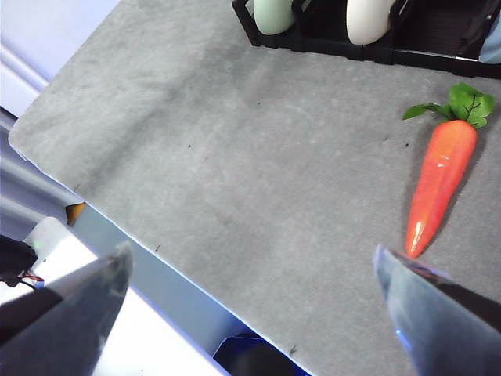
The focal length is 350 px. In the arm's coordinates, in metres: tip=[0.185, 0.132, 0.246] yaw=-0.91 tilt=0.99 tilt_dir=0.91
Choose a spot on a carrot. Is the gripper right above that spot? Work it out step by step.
Carrot: pixel (438, 183)
Spot straight below the gripper: (344, 350)
Offset right in the image ≈ 0.109 m
Offset up in the image ≈ 0.133 m
Image right, in the arm's axes = (cos(yaw), sin(yaw)) = (cos(-0.91), sin(-0.91)) = (0.614, -0.790)
Image up, in the arm's axes = (-sin(yaw), cos(yaw)) = (0.790, 0.614)
Move = offset right · image right + offset up · image up = 0.109 · (0.614, -0.790) + 0.133 · (0.790, 0.614) = (0.172, -0.004) m
Target = tip + move = (0.185, 0.132) + (0.172, -0.004) = (0.357, 0.128) m
Length of the move = √(0.172² + (-0.004)²) = 0.172 m
Lined up (within 0.02 m)? 0.172 ≥ 0.02, so no
